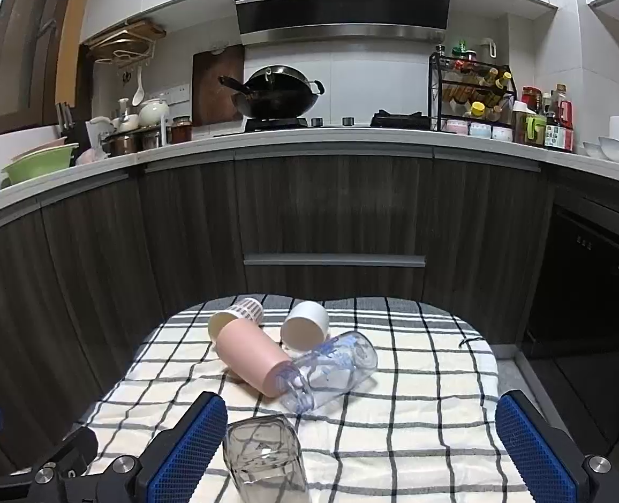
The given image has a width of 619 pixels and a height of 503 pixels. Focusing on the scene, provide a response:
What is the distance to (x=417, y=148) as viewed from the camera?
0.890 m

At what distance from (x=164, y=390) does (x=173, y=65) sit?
1.597 m

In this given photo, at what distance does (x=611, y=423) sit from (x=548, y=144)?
0.878 meters

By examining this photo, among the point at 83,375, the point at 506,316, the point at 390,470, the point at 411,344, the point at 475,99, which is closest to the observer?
the point at 390,470

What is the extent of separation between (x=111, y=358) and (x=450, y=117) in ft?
4.827

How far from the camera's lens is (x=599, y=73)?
703 millimetres

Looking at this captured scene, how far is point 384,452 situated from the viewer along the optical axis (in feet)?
0.984

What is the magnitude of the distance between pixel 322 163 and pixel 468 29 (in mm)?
1016

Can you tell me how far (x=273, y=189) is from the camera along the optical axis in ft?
3.275

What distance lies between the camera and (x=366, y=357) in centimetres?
39.0

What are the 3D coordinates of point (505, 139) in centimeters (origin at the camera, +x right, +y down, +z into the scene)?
(72.6, -46.7, 106.0)

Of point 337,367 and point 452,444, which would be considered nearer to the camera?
point 452,444

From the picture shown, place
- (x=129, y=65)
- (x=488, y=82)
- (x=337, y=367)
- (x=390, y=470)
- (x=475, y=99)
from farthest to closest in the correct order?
(x=129, y=65), (x=475, y=99), (x=488, y=82), (x=337, y=367), (x=390, y=470)

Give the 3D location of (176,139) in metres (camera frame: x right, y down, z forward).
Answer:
(-0.634, -0.537, 1.403)

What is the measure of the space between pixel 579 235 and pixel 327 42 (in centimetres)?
129.9

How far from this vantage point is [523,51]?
104.0 cm

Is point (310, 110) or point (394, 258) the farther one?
point (310, 110)

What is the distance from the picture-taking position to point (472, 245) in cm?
95.4

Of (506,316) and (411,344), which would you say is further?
(506,316)

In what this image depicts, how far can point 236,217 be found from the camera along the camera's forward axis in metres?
1.047

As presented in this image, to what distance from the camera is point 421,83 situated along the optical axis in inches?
51.50

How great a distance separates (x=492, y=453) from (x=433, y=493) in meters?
0.086

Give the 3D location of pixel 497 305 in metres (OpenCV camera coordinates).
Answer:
(0.646, 0.172, 0.997)
